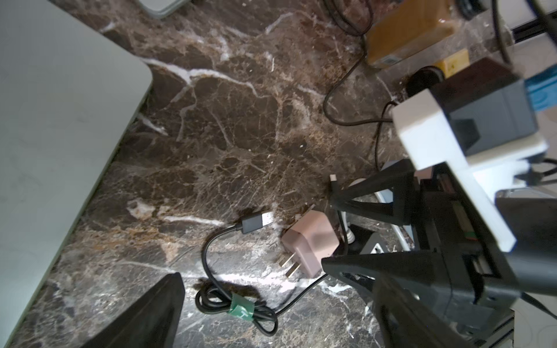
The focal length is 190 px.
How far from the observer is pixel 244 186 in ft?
0.584

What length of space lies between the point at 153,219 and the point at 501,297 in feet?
0.696

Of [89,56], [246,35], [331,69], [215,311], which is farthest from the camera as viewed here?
[331,69]

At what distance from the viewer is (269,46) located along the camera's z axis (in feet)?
0.620

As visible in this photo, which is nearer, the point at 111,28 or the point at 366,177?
the point at 111,28

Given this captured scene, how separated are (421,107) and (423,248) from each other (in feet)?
0.402

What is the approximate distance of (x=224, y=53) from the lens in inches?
6.67

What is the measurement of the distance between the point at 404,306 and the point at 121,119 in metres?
0.177

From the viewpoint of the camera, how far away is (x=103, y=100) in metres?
0.122

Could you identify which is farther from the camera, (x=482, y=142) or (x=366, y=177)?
(x=366, y=177)

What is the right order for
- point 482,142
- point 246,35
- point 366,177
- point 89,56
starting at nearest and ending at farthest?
1. point 482,142
2. point 89,56
3. point 246,35
4. point 366,177

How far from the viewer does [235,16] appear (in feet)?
0.570

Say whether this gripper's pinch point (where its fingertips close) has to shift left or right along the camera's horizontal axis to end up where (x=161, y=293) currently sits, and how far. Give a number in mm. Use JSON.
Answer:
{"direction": "left", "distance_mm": 47}

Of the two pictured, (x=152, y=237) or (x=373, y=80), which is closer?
(x=152, y=237)

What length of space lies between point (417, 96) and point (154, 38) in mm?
180

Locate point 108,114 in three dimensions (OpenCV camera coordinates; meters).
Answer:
(-0.106, -0.035, 0.123)

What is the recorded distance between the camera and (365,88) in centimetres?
25.4

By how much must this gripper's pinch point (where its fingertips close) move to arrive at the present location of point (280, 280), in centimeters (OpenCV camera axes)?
(0.5, 5.0, 10.0)

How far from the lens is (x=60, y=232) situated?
0.372 ft

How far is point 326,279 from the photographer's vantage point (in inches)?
8.78

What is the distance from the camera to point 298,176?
205mm

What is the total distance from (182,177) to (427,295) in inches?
6.95

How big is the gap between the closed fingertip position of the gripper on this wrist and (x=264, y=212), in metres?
0.093

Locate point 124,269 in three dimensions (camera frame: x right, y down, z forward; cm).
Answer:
(-10.7, 6.3, 13.7)

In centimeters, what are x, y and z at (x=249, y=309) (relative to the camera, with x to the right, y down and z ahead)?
(-2.2, 10.5, 16.1)

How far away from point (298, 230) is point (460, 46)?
486 millimetres

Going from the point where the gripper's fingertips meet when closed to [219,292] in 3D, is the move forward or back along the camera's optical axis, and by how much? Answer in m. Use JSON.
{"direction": "forward", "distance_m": 0.066}
